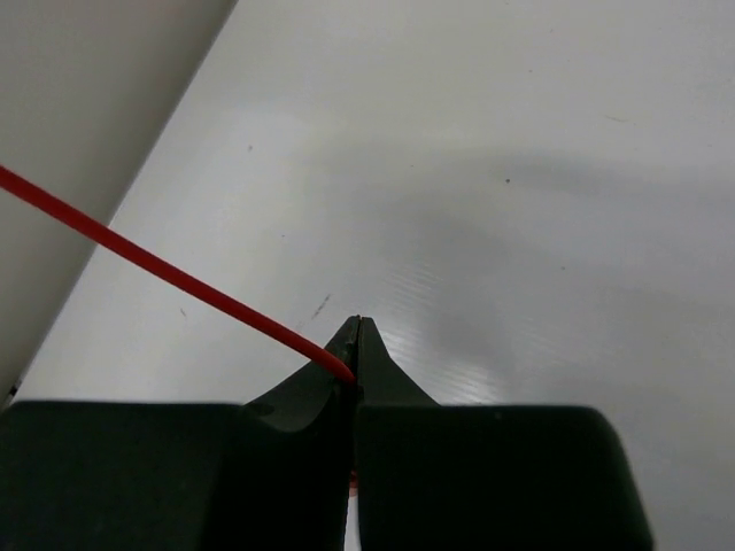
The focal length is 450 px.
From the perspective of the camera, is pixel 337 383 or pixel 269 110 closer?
pixel 337 383

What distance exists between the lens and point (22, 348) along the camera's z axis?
51.4 cm

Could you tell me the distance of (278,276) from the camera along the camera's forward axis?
371 mm

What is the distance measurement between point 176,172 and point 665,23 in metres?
0.455

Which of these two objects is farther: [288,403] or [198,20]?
[198,20]

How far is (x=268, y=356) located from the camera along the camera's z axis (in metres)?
0.347

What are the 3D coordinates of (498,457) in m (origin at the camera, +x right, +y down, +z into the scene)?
(0.009, 0.013, 0.032)

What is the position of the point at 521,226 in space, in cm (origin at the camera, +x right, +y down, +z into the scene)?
(9.5, -3.0, 29.6)

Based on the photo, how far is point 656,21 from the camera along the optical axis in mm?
306

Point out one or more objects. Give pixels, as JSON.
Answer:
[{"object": "thin red cable", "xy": [149, 264]}]

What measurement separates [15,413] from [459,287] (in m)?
0.277

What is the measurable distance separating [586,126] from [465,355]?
0.173 metres

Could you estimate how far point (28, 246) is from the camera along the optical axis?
1.622ft

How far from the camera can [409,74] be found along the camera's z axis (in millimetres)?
387

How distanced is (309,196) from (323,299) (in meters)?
0.097

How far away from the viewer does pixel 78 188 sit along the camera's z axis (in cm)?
51.9

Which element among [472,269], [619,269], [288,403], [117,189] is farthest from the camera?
[117,189]

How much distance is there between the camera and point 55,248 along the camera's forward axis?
51.7 centimetres
